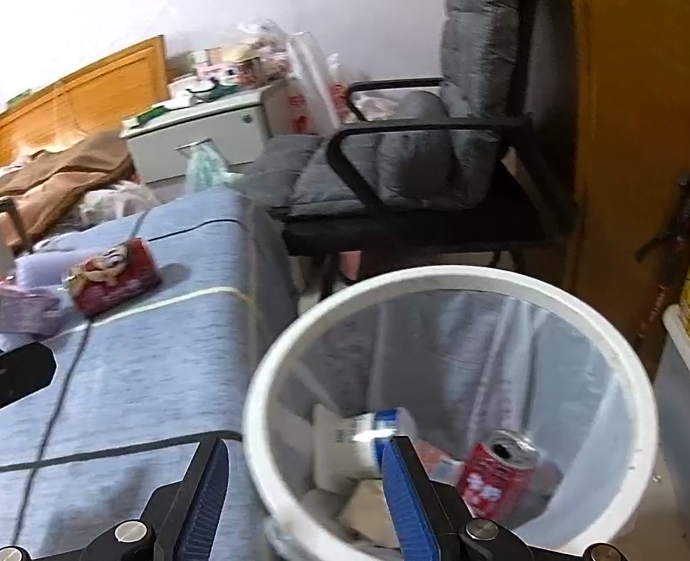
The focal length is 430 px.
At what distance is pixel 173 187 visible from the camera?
1.069m

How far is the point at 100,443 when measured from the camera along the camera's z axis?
223 millimetres

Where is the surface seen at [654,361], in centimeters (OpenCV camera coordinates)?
(66.3, 14.0, 72.9)

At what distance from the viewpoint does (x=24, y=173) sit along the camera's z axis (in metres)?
1.206

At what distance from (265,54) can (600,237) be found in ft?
3.335

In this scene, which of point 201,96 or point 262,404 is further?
point 201,96

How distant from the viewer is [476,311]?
32.7cm

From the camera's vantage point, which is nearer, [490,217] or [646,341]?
[490,217]

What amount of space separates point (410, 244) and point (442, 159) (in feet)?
0.450

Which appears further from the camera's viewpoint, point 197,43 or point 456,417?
point 197,43

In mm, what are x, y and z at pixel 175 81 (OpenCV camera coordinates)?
(-546, -692, 1266)

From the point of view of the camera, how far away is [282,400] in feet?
0.846

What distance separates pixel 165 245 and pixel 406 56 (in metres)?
1.108

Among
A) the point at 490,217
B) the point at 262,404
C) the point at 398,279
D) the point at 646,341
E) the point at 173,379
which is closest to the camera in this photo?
the point at 262,404

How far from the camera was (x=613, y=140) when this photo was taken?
544 millimetres

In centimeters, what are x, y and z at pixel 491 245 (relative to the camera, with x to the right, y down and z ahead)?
(22.8, -5.9, 64.8)

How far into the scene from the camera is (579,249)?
0.660 m

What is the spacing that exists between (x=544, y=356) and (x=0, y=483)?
0.406 meters

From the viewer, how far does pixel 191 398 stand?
25.0 cm

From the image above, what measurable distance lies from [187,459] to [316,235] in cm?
49.4

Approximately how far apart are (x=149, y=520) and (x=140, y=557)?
12 millimetres

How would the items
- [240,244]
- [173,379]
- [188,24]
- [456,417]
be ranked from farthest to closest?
[188,24], [240,244], [456,417], [173,379]

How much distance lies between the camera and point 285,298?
20.36 inches
